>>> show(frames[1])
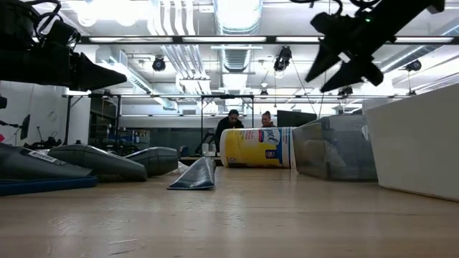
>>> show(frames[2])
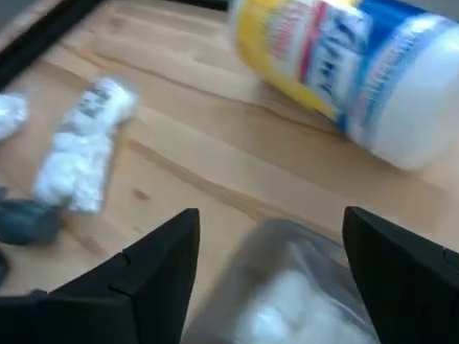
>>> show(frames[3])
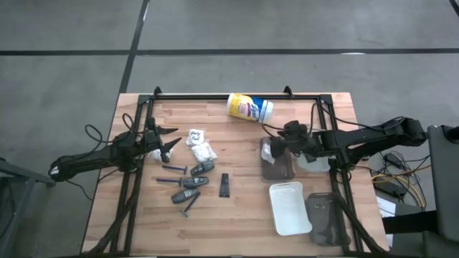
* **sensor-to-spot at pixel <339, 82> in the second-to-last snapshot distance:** 24.6 cm
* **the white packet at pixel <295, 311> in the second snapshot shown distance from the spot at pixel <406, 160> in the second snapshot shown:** 13.5 cm
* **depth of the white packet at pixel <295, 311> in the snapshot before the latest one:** 20.2 cm
